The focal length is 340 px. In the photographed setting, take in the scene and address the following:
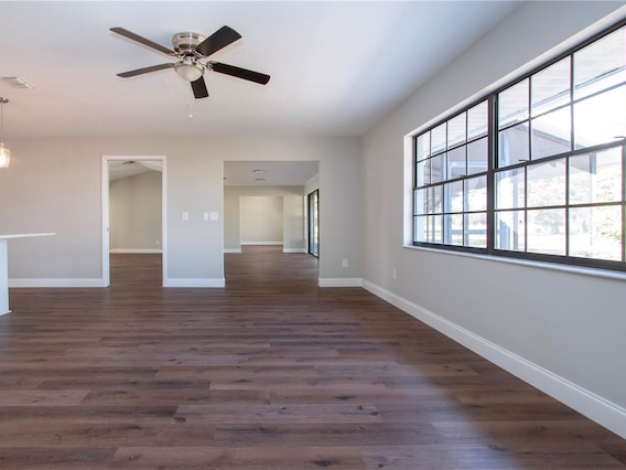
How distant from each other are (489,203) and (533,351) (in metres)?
1.11

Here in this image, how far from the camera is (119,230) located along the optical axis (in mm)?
12243

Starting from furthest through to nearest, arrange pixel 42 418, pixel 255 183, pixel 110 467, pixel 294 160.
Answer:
pixel 255 183 → pixel 294 160 → pixel 42 418 → pixel 110 467

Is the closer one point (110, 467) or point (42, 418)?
point (110, 467)

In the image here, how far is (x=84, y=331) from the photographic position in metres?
3.21

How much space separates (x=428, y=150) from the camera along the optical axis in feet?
12.3

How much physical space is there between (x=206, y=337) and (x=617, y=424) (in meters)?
2.81

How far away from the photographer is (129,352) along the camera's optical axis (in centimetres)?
267

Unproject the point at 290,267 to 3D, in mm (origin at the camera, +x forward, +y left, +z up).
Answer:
(8180, 545, -785)

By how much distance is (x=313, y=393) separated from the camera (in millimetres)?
2012

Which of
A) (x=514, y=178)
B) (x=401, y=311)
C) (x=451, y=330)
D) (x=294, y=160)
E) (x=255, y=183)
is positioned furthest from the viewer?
(x=255, y=183)

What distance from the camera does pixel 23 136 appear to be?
5.36 metres

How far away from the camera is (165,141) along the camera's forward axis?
18.0ft

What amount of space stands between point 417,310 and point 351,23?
2.75 meters

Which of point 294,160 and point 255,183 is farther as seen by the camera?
point 255,183

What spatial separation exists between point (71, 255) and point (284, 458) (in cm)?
563

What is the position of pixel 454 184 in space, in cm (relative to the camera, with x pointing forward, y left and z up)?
(320, -134, 48)

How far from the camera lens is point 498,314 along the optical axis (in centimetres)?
241

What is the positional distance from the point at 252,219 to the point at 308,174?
675 centimetres

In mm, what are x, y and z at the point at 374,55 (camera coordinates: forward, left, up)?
(2843, -515, 1507)

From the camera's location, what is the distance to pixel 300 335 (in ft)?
10.1

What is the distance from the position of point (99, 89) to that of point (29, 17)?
4.09 feet
